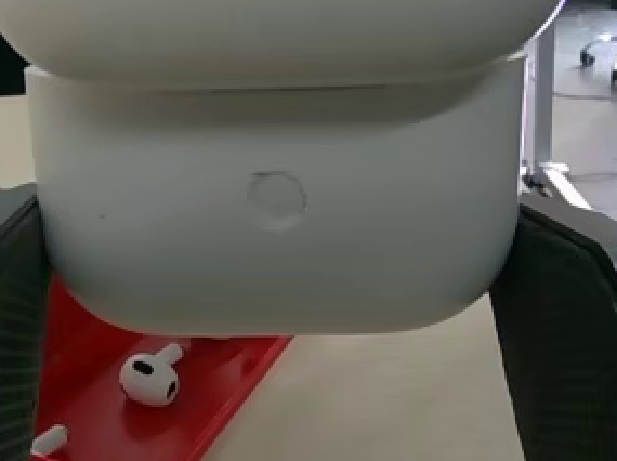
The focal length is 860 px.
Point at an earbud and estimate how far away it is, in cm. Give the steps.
Location: (148, 375)
Opposite edges: (120, 375), (176, 375)
Span in pixels = 176 - 120 = 56 px
Real span ≈ 1.8 cm
Distance = focal length · real span / span in pixels = 860 · 1.8 / 56 = 27.6 cm
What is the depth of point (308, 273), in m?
0.086
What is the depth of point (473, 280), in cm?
8.6
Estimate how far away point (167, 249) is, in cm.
8.7
